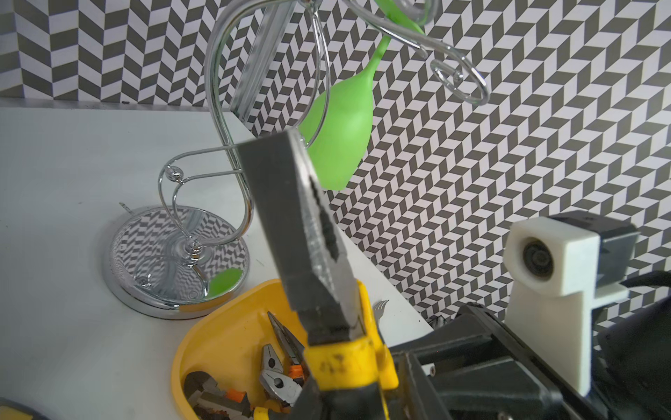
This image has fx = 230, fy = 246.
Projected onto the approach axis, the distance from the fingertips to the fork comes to 30.9 cm.
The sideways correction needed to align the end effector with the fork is 6.0 cm right.
